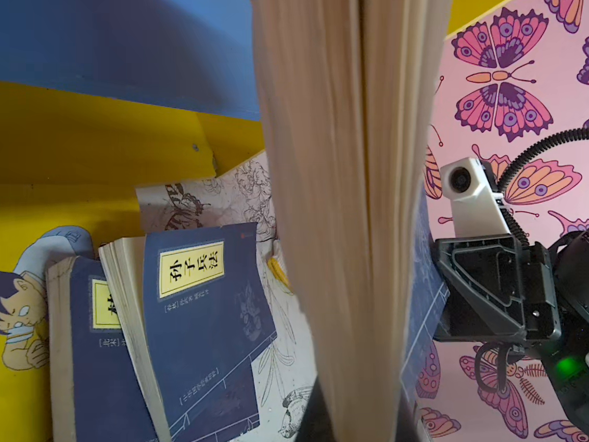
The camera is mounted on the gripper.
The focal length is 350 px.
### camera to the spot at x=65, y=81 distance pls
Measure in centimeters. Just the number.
17.0

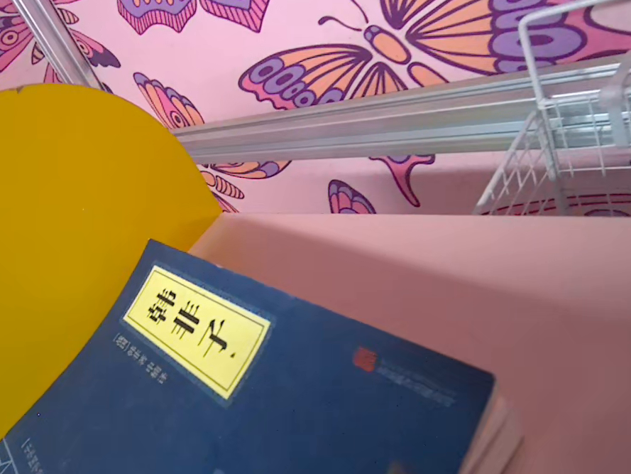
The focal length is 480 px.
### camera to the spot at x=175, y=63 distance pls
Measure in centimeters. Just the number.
47.4

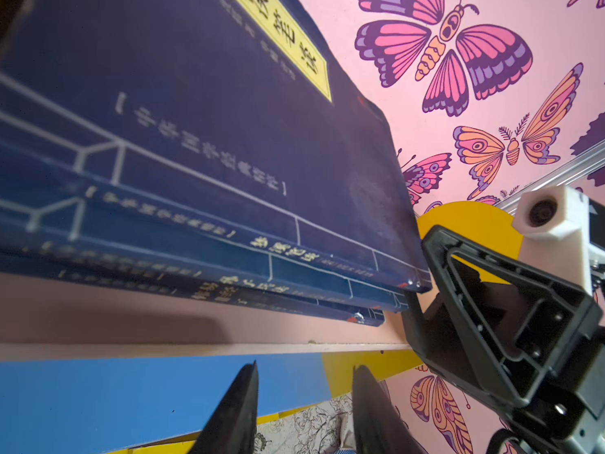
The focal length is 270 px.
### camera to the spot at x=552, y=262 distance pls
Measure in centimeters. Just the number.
17.2

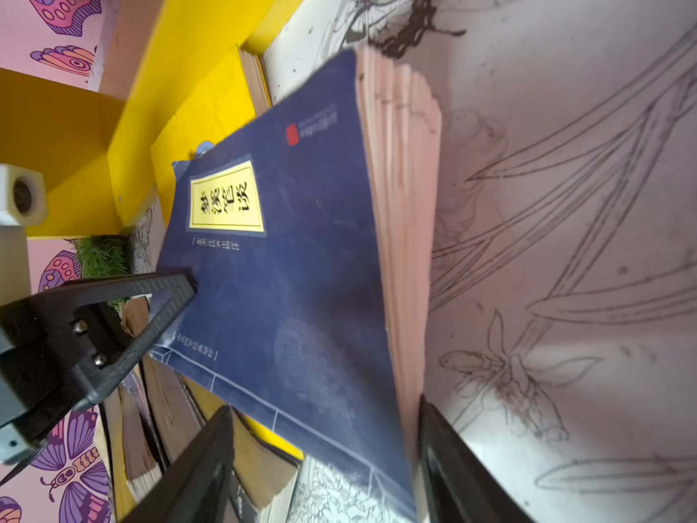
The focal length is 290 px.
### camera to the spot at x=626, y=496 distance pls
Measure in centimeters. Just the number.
9.1

